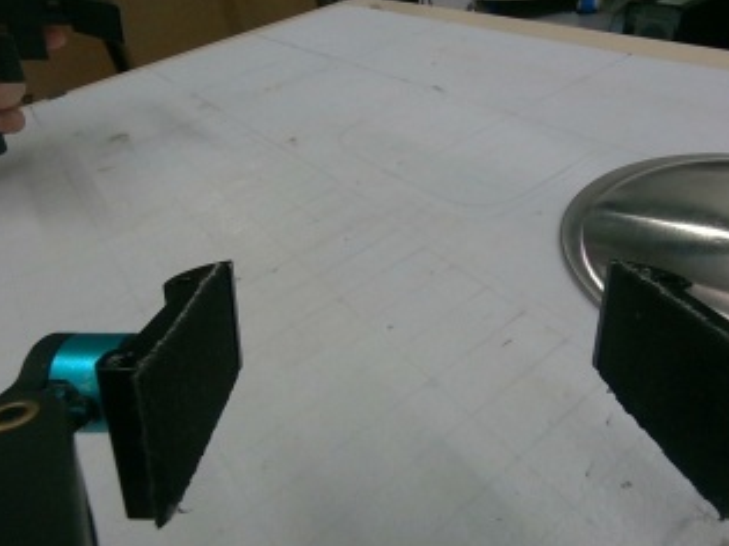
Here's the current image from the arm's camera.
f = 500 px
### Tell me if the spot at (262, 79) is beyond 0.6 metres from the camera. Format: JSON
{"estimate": false}

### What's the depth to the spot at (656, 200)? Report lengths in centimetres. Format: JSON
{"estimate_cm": 22}

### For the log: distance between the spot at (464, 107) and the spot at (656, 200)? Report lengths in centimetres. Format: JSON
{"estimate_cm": 16}

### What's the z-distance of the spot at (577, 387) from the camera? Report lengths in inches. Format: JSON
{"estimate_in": 6}

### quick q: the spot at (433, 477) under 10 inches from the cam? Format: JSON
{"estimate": true}

